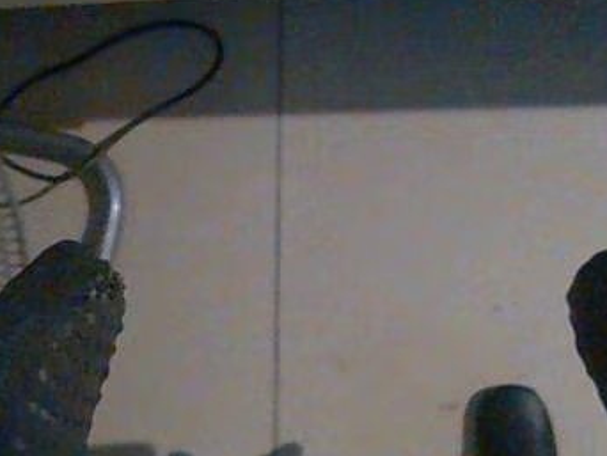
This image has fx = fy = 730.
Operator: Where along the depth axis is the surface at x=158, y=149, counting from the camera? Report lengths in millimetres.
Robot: 723
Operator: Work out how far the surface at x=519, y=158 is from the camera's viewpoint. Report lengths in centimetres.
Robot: 68
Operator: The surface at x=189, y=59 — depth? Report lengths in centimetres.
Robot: 73
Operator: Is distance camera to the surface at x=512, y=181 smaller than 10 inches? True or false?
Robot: False.
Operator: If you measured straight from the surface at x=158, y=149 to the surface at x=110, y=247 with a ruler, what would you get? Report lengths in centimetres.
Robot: 11
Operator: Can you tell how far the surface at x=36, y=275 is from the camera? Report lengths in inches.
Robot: 4
